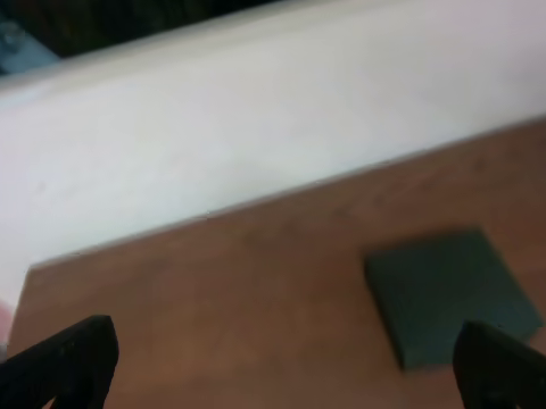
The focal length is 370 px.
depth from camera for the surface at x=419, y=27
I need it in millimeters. about 678 millimeters
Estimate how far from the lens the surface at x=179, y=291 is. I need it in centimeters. about 76 centimeters
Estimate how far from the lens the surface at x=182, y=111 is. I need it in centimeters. about 73 centimeters
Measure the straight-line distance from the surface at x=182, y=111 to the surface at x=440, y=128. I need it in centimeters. about 58 centimeters
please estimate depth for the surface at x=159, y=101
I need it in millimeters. about 703 millimeters
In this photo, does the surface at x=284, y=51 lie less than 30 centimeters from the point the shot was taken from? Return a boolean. false
